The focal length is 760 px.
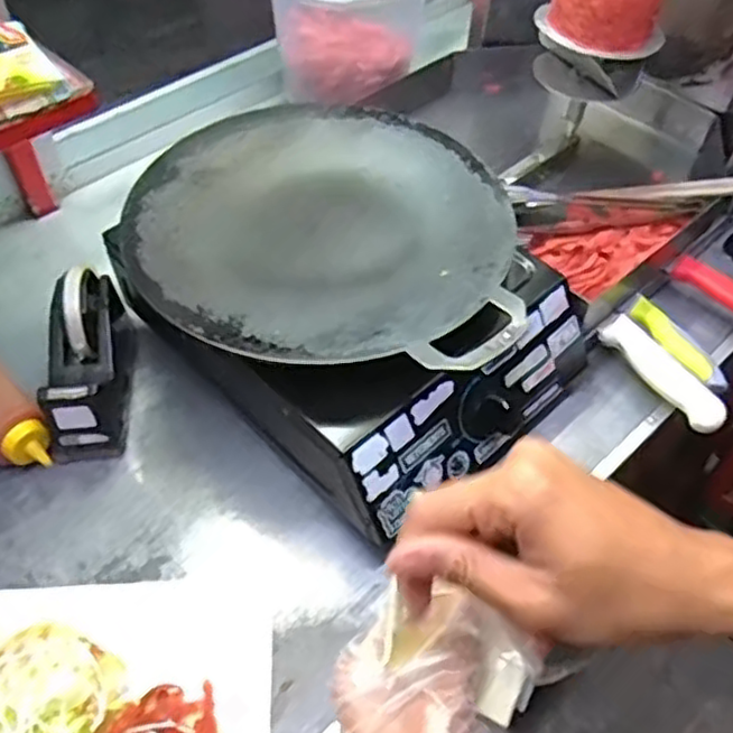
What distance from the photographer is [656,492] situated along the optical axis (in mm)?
1421

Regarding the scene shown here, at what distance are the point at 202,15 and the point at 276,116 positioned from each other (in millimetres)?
456

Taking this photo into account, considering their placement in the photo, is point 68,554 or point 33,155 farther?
point 33,155

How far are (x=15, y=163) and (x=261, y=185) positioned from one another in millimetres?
344

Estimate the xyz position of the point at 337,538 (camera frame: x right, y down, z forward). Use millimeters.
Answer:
(-24, 146, 643)

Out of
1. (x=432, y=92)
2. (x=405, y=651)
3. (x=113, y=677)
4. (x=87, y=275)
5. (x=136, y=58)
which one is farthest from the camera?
(x=136, y=58)

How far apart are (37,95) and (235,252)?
0.189 metres

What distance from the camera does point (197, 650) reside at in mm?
572

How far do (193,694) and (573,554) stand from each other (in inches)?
14.40

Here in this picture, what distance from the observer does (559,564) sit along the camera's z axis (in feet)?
0.961

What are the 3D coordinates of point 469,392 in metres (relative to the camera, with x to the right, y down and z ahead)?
(0.086, 0.022, 0.633)

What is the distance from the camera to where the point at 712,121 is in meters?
0.906

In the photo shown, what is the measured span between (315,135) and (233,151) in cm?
8.4

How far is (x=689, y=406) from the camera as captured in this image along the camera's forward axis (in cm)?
68.7

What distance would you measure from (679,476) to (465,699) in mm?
1225

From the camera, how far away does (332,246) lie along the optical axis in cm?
66.1

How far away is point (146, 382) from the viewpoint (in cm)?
73.5

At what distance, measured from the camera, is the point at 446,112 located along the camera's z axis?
1018 millimetres

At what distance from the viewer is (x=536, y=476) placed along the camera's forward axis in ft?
0.985

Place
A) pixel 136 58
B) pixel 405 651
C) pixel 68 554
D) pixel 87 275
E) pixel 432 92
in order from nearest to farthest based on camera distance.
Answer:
pixel 405 651 → pixel 68 554 → pixel 87 275 → pixel 432 92 → pixel 136 58

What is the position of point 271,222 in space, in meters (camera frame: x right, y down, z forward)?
(-0.085, -0.129, 0.677)

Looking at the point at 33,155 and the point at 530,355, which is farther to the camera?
the point at 33,155
